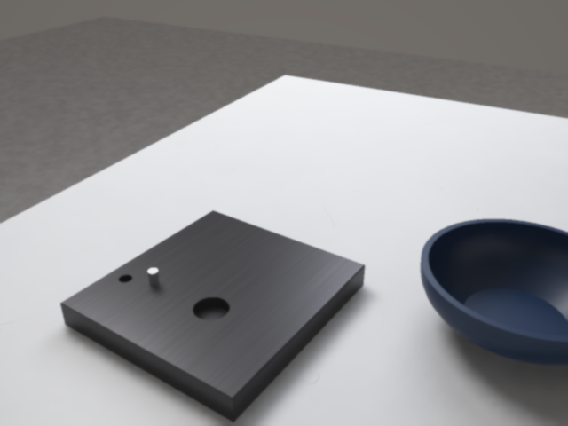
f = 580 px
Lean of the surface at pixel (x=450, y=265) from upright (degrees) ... 42
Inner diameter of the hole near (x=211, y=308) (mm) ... 22
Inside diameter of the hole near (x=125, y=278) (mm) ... 9
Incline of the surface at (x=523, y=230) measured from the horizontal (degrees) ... 86
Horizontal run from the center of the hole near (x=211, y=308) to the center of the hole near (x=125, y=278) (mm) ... 65
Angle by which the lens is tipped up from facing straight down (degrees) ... 61
